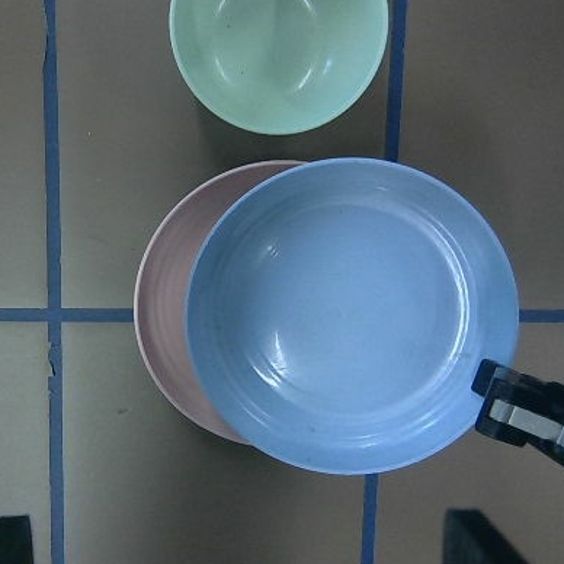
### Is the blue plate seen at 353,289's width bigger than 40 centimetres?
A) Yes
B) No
B

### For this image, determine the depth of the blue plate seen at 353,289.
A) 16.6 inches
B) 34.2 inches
A

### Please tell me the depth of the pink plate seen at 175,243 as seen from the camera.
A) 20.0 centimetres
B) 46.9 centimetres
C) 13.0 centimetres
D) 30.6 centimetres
B

